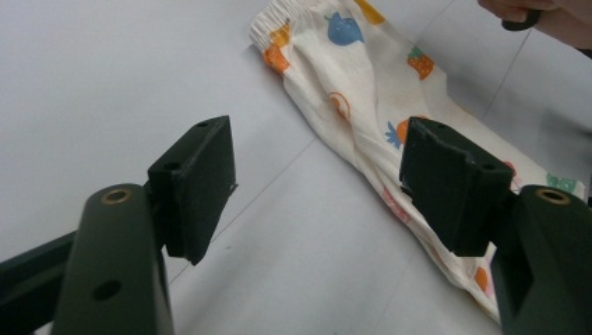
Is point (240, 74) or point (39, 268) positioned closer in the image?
point (39, 268)

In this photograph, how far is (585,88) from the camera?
1.101 feet

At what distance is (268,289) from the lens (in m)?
0.150

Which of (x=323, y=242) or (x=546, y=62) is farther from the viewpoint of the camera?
(x=546, y=62)

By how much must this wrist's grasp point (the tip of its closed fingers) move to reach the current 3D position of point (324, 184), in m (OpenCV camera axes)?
(0.013, 0.015, 0.079)

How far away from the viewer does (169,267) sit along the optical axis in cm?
14.1

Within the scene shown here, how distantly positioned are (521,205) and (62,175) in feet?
0.601

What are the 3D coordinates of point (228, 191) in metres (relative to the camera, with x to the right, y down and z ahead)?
(-0.025, 0.009, 0.111)

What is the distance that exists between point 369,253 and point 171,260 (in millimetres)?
106

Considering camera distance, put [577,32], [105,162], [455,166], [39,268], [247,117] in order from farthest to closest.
1. [577,32]
2. [247,117]
3. [105,162]
4. [455,166]
5. [39,268]

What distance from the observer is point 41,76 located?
166 mm

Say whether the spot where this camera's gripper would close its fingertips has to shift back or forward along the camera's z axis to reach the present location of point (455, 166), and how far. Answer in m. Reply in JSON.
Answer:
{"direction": "back", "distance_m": 0.024}

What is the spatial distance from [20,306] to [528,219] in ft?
0.351

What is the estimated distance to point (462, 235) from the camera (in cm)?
8.5

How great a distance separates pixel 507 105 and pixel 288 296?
0.888 feet

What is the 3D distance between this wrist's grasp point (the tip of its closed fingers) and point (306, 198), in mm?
75

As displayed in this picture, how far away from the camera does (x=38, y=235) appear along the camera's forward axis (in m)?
0.132

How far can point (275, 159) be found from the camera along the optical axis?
18.5cm

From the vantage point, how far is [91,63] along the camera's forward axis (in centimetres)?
17.9

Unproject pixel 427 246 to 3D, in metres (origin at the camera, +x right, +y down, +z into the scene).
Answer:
(0.079, 0.047, 0.181)

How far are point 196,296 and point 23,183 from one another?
0.096m

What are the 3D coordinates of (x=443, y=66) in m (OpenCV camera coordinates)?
(0.137, -0.094, 0.281)

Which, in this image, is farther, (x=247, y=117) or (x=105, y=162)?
(x=247, y=117)

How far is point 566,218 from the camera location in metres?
0.064

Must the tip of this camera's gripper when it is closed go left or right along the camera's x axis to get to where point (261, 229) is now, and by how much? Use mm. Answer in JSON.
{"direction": "left", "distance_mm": 23}

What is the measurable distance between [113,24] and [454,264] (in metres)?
0.262

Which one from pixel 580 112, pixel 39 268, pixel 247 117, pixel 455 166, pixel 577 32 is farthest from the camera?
pixel 580 112
